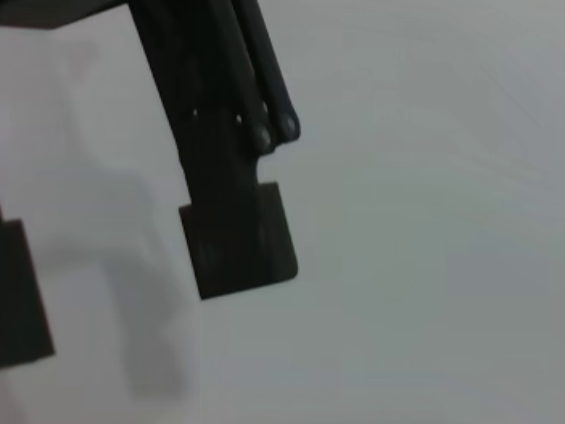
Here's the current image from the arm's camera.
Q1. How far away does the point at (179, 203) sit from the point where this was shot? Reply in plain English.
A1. The point at (179, 203) lies at roughly 0.334 meters from the camera.

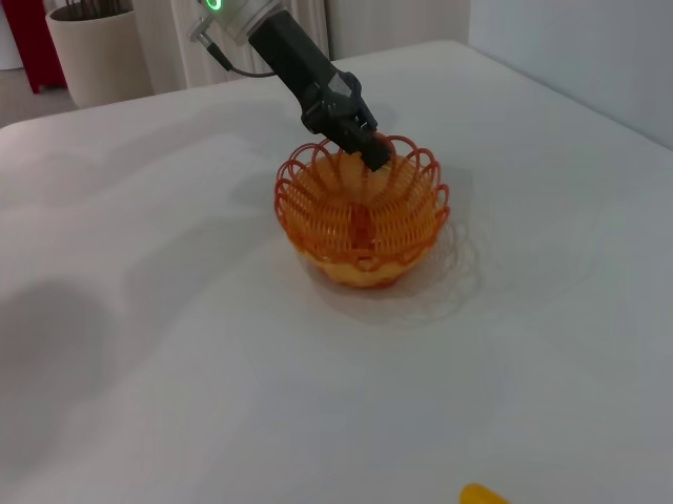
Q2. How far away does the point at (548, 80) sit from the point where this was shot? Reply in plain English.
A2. The point at (548, 80) lies at roughly 0.696 meters from the camera.

